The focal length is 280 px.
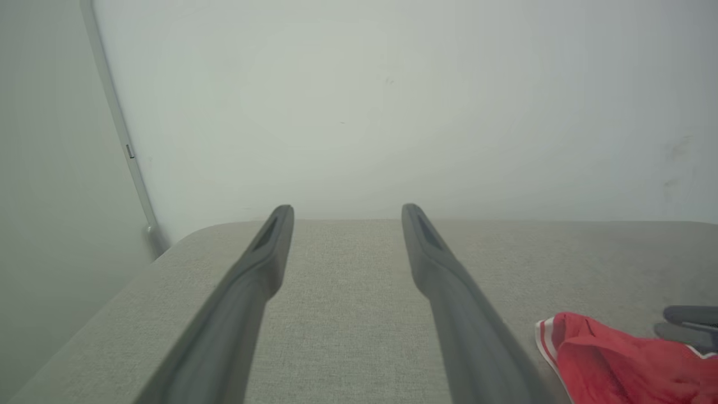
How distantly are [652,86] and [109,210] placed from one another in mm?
1307

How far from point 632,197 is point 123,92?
132.2cm

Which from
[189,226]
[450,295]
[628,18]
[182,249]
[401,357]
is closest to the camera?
[450,295]

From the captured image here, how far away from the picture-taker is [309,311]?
303mm

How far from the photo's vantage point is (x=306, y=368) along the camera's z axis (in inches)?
9.54

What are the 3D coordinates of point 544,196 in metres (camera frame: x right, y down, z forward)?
(0.480, 0.017, 0.698)

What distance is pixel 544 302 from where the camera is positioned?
0.306 metres

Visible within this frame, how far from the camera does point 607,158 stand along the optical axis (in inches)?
25.89

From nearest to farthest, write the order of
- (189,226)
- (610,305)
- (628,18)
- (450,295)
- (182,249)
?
(450,295) < (610,305) < (182,249) < (628,18) < (189,226)

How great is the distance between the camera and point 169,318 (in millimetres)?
306

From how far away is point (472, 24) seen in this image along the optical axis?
573mm

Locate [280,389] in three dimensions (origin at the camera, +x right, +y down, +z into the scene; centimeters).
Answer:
(-6.6, 16.9, 22.6)

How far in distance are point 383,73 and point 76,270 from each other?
78.7 cm

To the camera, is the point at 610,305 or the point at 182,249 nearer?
the point at 610,305

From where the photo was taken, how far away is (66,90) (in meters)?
0.522

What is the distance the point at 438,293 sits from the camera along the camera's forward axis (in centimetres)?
7.3

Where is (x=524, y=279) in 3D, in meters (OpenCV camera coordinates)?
(0.212, 0.114, 0.344)

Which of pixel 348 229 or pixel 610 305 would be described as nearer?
pixel 610 305

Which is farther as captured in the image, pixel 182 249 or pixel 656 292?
pixel 182 249

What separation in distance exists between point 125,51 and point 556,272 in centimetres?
94.4

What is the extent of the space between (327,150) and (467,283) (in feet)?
2.077

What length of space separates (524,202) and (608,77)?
336 millimetres

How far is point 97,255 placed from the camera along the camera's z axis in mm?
601
